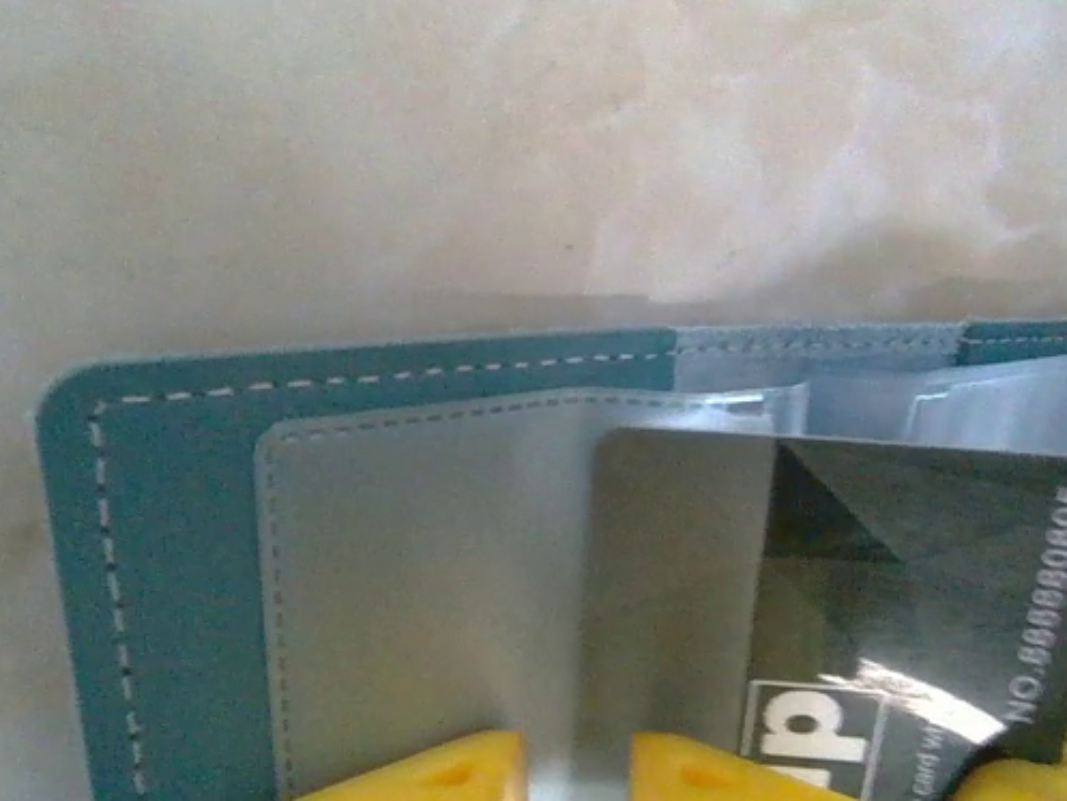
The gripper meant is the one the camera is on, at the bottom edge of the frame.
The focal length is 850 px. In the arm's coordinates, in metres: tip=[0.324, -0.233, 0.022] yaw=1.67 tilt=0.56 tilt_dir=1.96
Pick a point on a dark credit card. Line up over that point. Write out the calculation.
Dark credit card: pixel (947, 568)
Where the gripper would land: (574, 772)
Error right in the image ≈ 0.033 m
Error up in the image ≈ 0.025 m
Image right, in the arm's axes = (cos(yaw), sin(yaw)) = (cos(1.67), sin(1.67)) = (-0.099, 0.995)
Image up, in the arm's axes = (-sin(yaw), cos(yaw)) = (-0.995, -0.099)
Move = error right × image right + error up × image up = 0.033 × (-0.099, 0.995) + 0.025 × (-0.995, -0.099) = (-0.028, 0.030) m
Target = tip + move = (0.324, -0.233) + (-0.028, 0.030) = (0.296, -0.203) m
Distance to move = √((-0.028)² + 0.030²) = 0.041 m
Lined up to begin with (within 0.02 m)? 0.041 ≥ 0.02, so no
